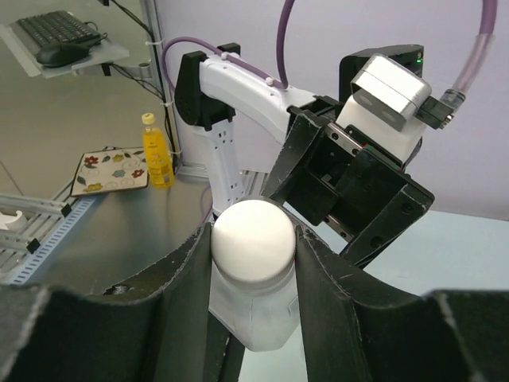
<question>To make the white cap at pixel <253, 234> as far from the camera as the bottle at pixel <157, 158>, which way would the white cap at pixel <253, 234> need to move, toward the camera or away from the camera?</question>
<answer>away from the camera</answer>
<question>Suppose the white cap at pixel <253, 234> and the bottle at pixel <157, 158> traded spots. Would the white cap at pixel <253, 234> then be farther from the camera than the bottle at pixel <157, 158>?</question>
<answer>yes</answer>
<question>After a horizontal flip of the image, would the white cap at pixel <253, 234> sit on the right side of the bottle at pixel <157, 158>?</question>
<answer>no</answer>
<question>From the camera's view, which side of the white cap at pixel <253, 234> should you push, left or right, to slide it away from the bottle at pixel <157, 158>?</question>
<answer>left</answer>
